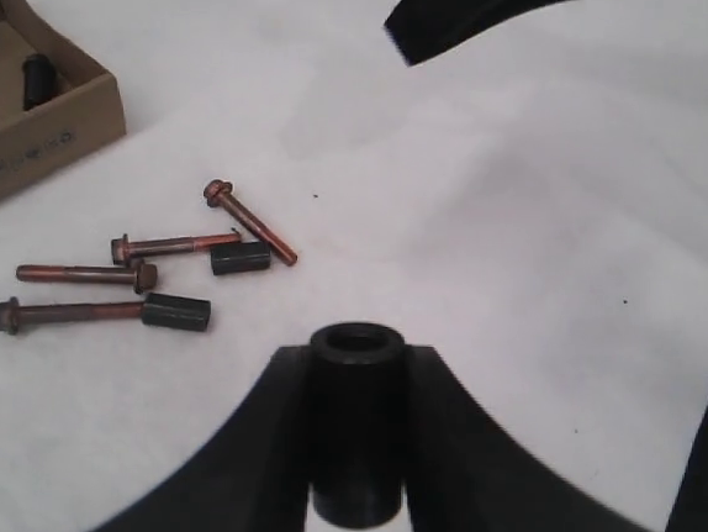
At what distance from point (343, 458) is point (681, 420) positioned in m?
0.32

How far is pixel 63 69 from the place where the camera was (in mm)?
400

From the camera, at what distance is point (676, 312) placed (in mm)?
396

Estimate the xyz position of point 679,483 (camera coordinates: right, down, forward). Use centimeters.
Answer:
(17.5, 11.6, 34.0)

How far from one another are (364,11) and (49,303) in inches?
13.14

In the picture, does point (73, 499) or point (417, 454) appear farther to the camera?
point (73, 499)

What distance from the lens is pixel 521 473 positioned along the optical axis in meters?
0.08

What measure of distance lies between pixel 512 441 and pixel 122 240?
11.93 inches

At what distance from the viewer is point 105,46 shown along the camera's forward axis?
1.420 ft

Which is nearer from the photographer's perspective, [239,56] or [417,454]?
[417,454]

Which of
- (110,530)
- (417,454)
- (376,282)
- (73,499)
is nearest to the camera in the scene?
(110,530)

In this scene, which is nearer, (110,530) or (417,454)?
(110,530)

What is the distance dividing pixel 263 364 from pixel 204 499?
270 mm

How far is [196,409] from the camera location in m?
0.32

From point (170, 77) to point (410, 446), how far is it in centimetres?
39.0

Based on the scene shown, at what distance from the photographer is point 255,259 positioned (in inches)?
13.92

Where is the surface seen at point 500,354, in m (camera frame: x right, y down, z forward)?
(0.086, 0.052, 0.362)

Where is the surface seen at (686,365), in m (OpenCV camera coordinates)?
(0.201, 0.060, 0.378)

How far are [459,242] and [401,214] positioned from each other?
0.138 feet

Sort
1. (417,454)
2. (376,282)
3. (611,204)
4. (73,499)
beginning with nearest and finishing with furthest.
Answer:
(417,454)
(73,499)
(376,282)
(611,204)

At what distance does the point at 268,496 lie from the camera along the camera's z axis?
2.79 inches

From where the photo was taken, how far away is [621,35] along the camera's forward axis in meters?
0.53

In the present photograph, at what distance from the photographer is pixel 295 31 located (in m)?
0.47
